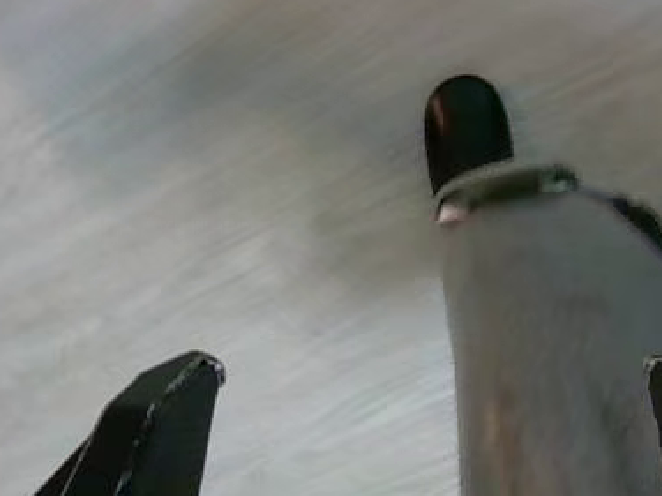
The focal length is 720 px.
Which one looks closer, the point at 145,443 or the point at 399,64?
the point at 145,443

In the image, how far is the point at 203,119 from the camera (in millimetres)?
609

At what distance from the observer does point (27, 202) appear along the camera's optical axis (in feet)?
2.113

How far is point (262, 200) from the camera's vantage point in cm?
61.6

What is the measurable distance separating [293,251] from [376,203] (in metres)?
0.082

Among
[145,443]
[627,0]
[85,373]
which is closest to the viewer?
[145,443]

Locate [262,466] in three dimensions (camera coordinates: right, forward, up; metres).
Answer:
(-0.063, 0.655, -0.200)

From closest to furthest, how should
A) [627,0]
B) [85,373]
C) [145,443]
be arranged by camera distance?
[145,443] → [627,0] → [85,373]

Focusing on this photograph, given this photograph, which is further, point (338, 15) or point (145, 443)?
point (338, 15)

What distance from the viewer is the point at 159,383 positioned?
0.093 m

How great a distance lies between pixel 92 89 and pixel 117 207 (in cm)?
9.7

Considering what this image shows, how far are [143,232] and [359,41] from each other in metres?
0.240

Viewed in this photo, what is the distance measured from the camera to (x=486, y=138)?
55.4 cm

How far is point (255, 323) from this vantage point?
637 mm

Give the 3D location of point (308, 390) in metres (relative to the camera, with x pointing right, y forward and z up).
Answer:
(-0.020, 0.641, -0.127)

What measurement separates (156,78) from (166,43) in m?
0.029

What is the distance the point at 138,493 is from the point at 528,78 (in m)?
0.541

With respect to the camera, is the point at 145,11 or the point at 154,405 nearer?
the point at 154,405

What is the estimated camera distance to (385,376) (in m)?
0.637

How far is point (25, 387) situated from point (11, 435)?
0.174 ft

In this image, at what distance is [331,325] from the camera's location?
63.5cm

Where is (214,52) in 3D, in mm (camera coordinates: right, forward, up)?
(-92, 600, 156)

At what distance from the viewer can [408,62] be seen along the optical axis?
579 mm
